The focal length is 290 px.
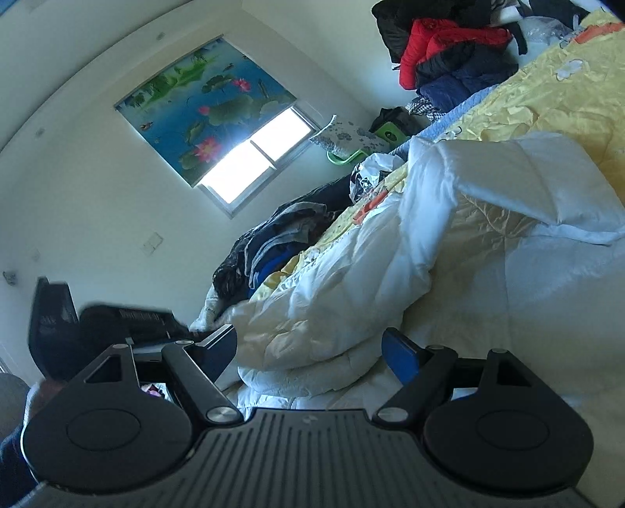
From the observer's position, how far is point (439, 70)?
3.438 ft

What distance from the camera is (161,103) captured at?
200.2cm

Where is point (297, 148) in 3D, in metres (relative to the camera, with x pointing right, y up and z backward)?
(-0.085, 0.934, -2.326)

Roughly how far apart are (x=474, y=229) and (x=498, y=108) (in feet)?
1.12

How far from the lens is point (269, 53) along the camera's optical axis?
2.31 meters

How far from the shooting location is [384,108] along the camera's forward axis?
7.849ft

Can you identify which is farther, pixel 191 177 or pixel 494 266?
pixel 191 177

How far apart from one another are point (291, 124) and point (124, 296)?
1977 millimetres

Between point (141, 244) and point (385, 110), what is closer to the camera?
point (141, 244)

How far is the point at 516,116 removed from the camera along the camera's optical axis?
0.926 ft

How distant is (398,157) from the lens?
73.0 centimetres

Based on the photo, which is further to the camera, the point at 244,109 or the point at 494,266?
the point at 244,109

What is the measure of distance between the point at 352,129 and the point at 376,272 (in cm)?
220.9

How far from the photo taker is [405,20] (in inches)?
40.95

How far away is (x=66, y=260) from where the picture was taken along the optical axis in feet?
5.63

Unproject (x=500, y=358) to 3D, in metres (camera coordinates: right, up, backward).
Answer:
(0.061, -0.031, -0.073)

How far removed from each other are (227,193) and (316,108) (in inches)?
44.60
